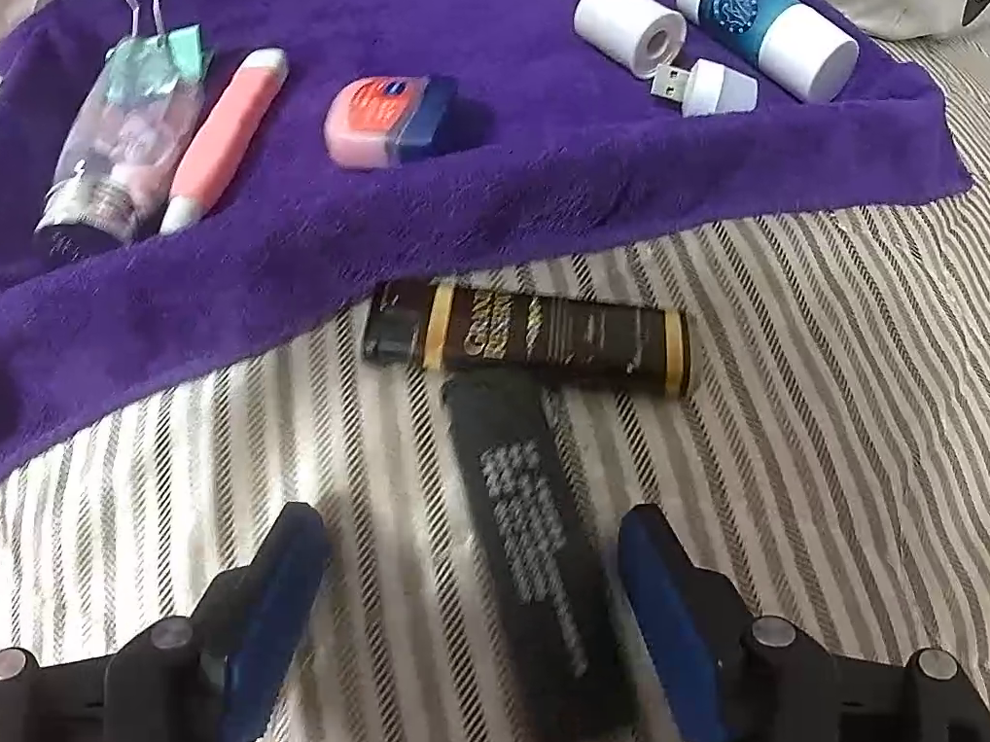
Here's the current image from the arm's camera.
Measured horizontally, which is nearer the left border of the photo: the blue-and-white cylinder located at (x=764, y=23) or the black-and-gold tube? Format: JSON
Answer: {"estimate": "the black-and-gold tube"}
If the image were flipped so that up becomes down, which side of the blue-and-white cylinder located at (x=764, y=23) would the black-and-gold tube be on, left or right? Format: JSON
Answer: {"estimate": "left"}
